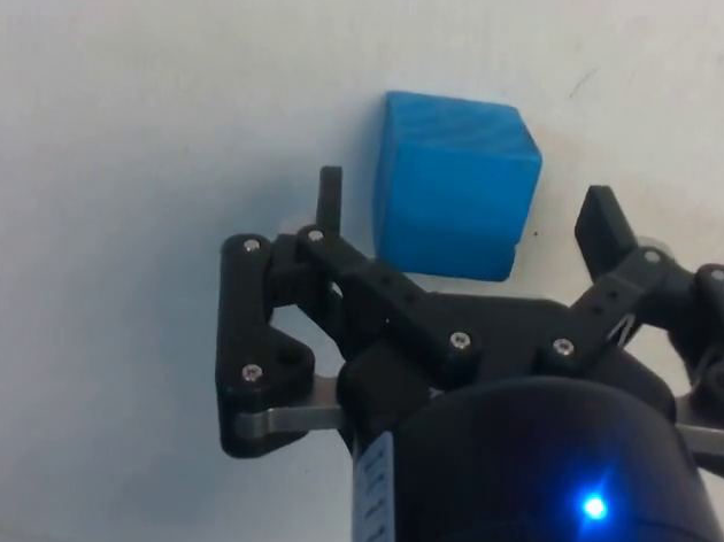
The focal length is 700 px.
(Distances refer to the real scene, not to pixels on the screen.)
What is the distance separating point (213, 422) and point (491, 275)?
0.586 feet

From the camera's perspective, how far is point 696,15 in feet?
0.830

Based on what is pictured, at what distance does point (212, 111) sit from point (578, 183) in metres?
0.149

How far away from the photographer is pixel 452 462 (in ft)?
0.366

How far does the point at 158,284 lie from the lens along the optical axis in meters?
0.311

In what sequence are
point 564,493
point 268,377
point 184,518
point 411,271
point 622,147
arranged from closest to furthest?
1. point 564,493
2. point 268,377
3. point 411,271
4. point 622,147
5. point 184,518

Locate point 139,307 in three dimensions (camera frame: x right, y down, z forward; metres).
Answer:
(-0.101, 0.016, 0.318)

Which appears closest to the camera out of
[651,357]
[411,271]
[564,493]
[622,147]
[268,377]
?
[564,493]

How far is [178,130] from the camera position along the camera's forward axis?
10.76 inches

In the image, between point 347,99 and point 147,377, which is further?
point 147,377

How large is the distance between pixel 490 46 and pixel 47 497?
0.328 meters

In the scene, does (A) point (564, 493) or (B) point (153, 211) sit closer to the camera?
(A) point (564, 493)

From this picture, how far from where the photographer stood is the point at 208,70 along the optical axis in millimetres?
261

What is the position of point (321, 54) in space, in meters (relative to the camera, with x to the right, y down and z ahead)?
(-0.015, -0.079, 0.259)

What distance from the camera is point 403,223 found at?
24.0 centimetres

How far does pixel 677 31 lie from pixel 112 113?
0.692 ft

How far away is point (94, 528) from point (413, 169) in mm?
303

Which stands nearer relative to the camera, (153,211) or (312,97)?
(312,97)

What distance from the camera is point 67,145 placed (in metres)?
0.276

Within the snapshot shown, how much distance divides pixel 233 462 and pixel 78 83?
208mm

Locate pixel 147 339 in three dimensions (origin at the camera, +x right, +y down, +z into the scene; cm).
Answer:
(-10.0, 3.2, 32.7)

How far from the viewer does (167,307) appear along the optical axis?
1.043ft

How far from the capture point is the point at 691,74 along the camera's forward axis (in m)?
0.264
